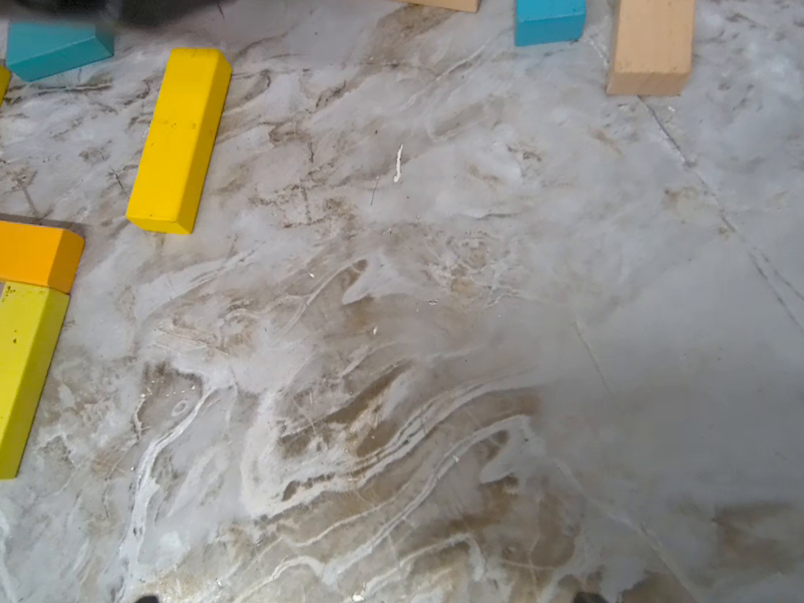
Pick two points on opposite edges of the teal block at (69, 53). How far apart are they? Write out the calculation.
Real size ≈ 6.0 cm
Opposite edges: (7, 51), (112, 55)
Apparent size = √((112 − 7)² + (55 − 51)²) = 105 px
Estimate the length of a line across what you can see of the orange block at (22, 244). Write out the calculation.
Real size ≈ 2.9 cm
Opposite edges: (15, 282), (26, 224)
Apparent size = √((26 − 15)² + (282 − 224)²) = 59 px
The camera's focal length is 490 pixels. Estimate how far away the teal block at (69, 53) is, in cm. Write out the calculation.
Distance = focal length × real size ÷ apparent size = 490 × 6.0 ÷ 105 = 28.0 cm
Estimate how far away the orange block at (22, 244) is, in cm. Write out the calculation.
Distance = focal length × real size ÷ apparent size = 490 × 2.9 ÷ 59 = 24.1 cm
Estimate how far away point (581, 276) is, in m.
0.206
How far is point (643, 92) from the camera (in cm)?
21.4
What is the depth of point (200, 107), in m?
0.248
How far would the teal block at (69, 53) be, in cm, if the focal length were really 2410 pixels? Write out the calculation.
Distance = focal length × real size ÷ apparent size = 2410 × 6.0 ÷ 105 = 137.7 cm
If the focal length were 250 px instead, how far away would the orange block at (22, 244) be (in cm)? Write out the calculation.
Distance = focal length × real size ÷ apparent size = 250 × 2.9 ÷ 59 = 12.3 cm
